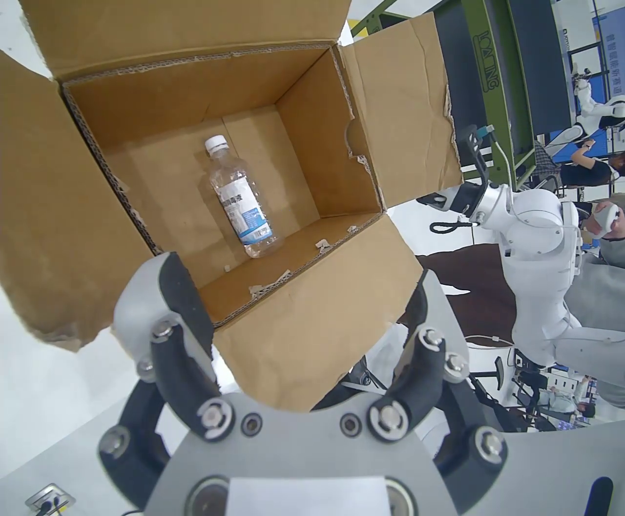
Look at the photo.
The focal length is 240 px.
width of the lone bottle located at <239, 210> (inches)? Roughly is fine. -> 2 inches
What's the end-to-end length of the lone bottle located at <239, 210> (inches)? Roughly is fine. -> 7 inches
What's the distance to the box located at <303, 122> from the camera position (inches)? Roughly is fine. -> 15 inches
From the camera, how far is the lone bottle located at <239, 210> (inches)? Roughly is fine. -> 13 inches
